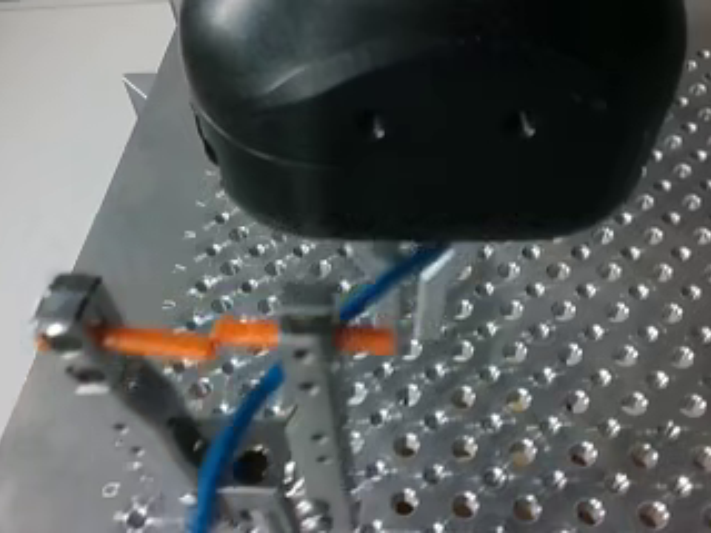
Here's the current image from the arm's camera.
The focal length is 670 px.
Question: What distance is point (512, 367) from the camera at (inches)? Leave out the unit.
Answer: 10.2

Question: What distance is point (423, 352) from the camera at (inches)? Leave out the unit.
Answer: 10.5

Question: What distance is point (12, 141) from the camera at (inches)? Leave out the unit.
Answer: 15.7

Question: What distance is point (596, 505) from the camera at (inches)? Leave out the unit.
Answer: 8.8

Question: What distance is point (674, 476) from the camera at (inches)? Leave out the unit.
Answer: 9.0

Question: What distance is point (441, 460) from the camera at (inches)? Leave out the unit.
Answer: 9.3

